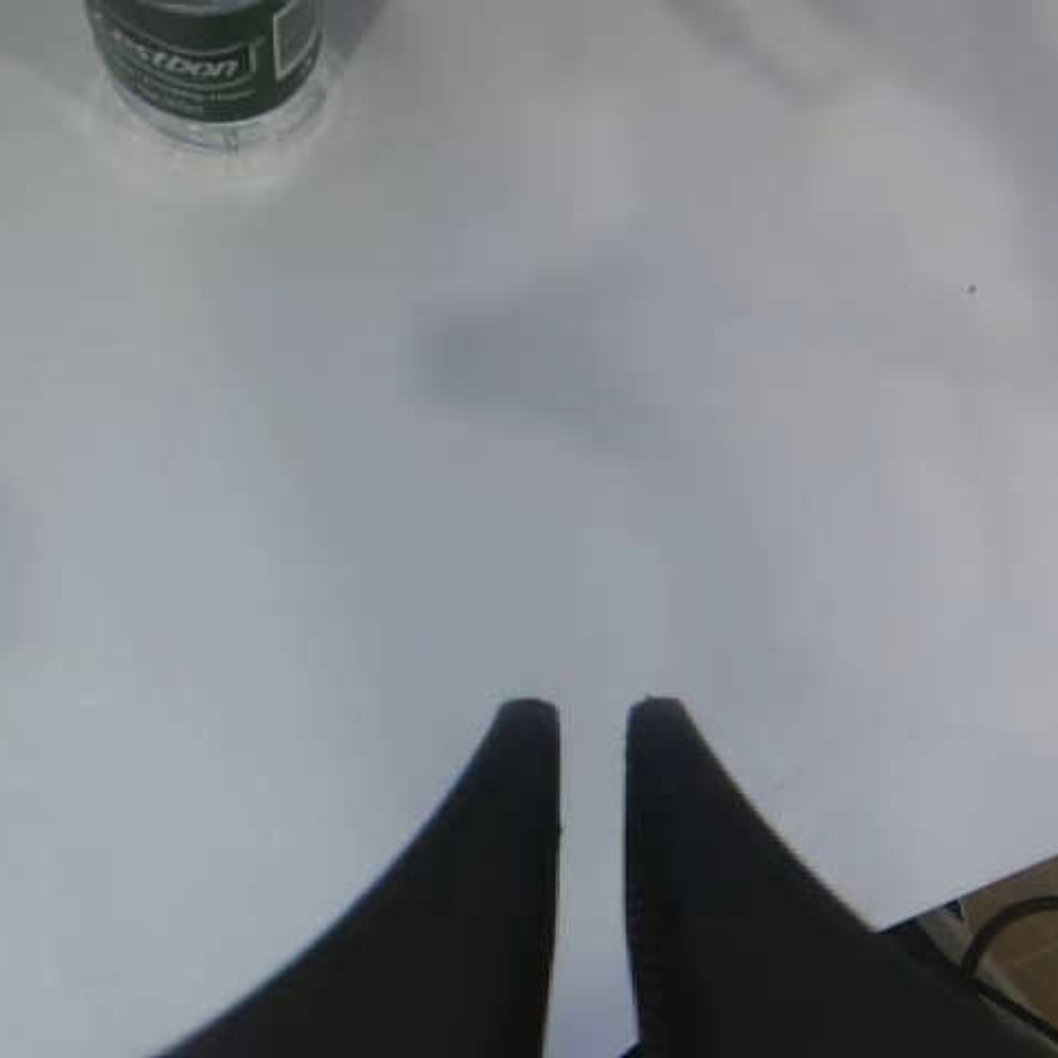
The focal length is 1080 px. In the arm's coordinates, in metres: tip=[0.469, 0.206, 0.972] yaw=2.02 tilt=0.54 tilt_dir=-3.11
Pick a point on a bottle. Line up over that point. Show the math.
Bottle: pixel (228, 76)
Where the gripper would land: (420, 684)
Offset right in the image ~ -0.056 m
Offset up in the image ~ 0.151 m
Image right, in the arm's axes = (cos(yaw), sin(yaw)) = (cos(2.02), sin(2.02)) = (-0.434, 0.901)
Image up, in the arm's axes = (-sin(yaw), cos(yaw)) = (-0.901, -0.434)
Move = offset right * image right + offset up * image up = -0.056 * (-0.434, 0.901) + 0.151 * (-0.901, -0.434) = (-0.112, -0.116) m
Target = tip + move = (0.469, 0.206) + (-0.112, -0.116) = (0.357, 0.090) m
Length of the move = sqrt((-0.112)**2 + (-0.116)**2) = 0.161 m
Lined up to begin with (within 0.02 m)? 0.161 >= 0.02, so no
